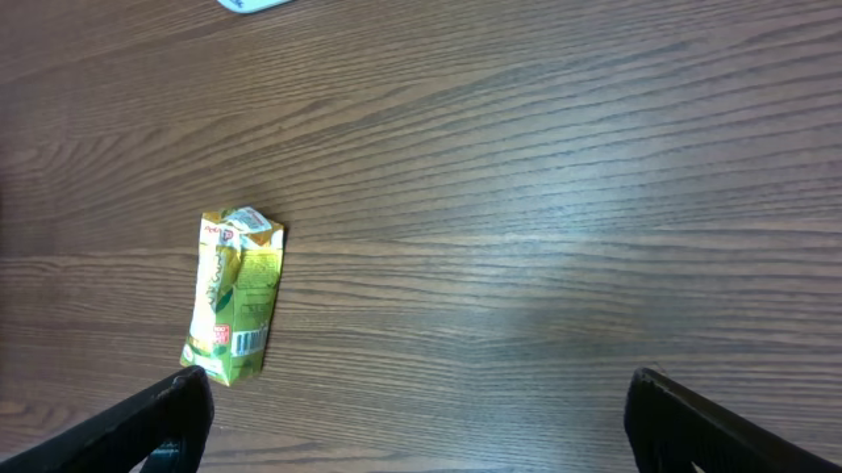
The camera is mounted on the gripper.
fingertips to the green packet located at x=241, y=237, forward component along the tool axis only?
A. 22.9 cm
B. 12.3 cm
A
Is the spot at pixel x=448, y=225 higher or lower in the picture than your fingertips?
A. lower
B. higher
B
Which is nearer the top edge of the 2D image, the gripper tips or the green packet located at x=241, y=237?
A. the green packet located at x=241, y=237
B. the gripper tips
A
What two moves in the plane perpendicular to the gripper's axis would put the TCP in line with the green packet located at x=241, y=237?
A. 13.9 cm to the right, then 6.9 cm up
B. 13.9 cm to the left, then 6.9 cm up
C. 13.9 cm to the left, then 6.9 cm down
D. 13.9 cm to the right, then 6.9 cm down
C
